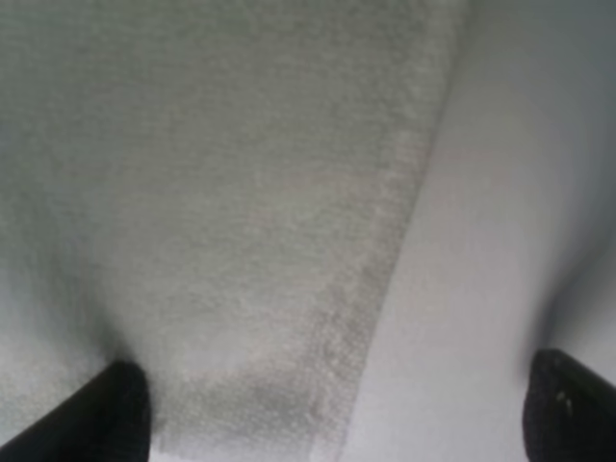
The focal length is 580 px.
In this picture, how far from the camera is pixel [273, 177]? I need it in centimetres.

10 centimetres

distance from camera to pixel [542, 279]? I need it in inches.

4 inches

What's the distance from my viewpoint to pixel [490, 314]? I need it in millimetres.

111 millimetres

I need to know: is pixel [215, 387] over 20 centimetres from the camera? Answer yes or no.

no

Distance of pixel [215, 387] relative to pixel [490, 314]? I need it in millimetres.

56 millimetres

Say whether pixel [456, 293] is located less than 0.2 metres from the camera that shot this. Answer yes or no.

yes

